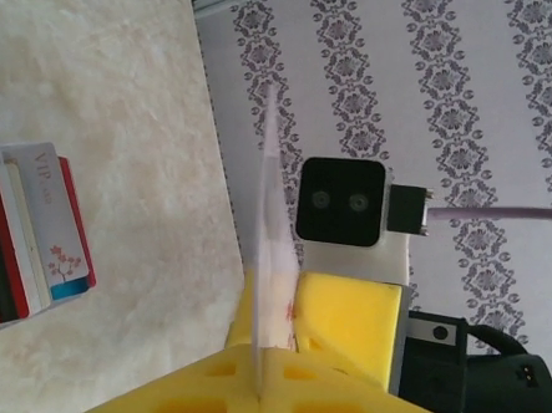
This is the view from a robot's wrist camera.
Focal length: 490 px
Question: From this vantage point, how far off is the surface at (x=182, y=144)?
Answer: It's about 63.1 cm away.

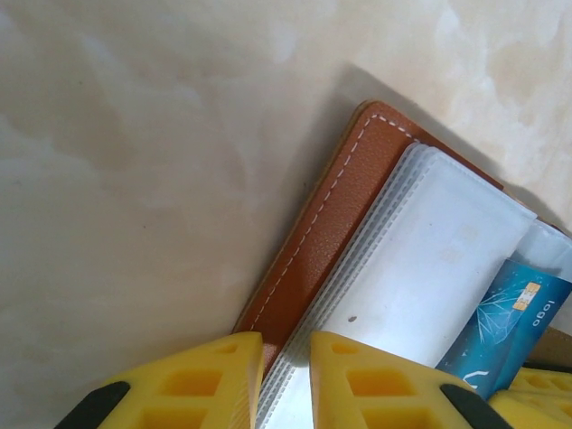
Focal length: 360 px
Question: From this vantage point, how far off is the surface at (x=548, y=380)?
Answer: It's about 15.8 cm away.

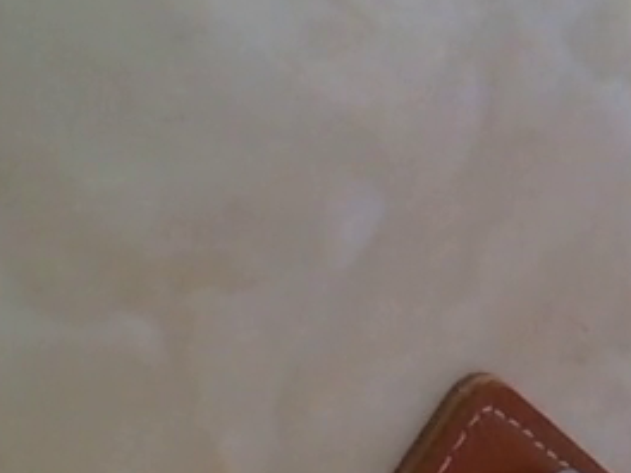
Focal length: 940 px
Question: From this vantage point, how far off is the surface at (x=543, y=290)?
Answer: It's about 10.1 cm away.

